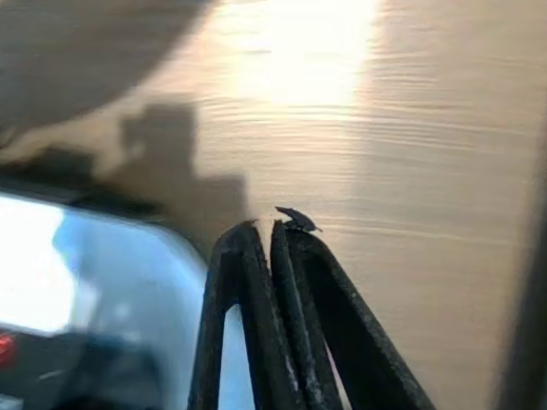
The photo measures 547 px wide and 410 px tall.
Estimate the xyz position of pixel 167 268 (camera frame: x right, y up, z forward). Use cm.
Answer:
(-8.9, -5.4, 56.1)

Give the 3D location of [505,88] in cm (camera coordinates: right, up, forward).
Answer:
(21.3, 10.8, 69.8)

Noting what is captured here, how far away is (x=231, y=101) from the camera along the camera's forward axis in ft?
2.25

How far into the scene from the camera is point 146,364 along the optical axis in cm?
57.6

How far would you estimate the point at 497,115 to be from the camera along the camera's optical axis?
0.70 m

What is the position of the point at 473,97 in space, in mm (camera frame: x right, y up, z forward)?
(185, 101, 698)

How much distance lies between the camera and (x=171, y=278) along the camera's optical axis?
1.849 ft

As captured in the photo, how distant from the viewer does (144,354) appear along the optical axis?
22.63 inches

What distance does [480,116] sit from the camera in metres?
0.70

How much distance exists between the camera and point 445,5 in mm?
682

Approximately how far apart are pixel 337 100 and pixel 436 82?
93 mm

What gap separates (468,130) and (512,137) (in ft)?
0.14

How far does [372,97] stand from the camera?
69.3cm

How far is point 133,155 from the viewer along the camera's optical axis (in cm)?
68.8
